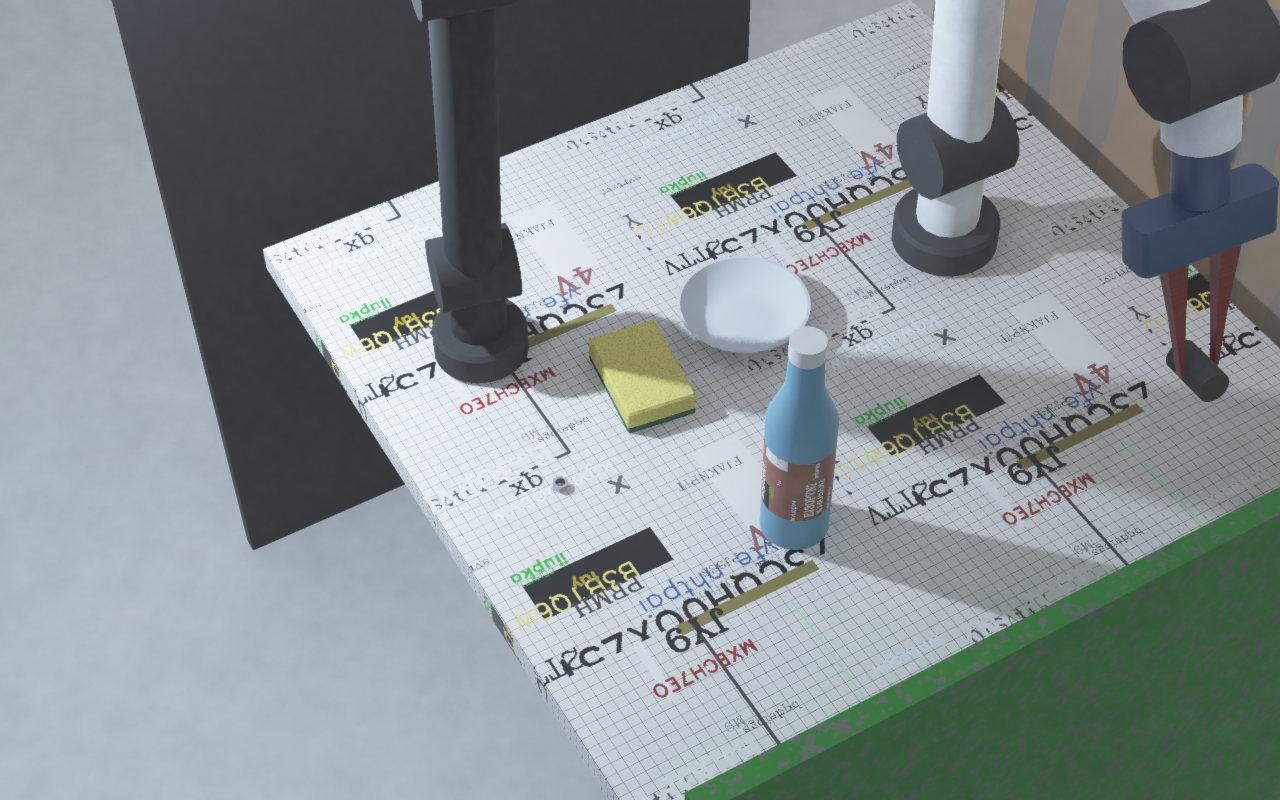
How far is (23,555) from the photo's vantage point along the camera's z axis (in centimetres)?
284.6

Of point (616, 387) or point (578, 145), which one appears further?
point (578, 145)

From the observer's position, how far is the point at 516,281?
1817mm

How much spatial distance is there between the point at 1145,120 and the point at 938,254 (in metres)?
0.268

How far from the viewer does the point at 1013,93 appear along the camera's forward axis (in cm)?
222.4

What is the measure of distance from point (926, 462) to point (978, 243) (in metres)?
0.250

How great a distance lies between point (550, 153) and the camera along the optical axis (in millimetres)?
2094

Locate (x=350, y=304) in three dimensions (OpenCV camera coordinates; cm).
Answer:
(-27.4, -9.0, 195.8)

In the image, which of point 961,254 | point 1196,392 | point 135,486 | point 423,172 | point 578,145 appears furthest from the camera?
point 135,486

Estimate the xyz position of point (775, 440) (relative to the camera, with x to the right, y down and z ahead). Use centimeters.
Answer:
(10.9, 3.3, 166.9)

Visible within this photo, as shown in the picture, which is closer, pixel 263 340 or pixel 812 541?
pixel 812 541

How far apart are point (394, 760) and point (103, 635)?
0.448m

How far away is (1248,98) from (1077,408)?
1.063 feet

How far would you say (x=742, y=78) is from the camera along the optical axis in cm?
216.8

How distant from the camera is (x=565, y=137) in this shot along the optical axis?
2110 millimetres

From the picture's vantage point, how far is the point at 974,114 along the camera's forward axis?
6.072 ft

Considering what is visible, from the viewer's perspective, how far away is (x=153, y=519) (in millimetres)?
2885
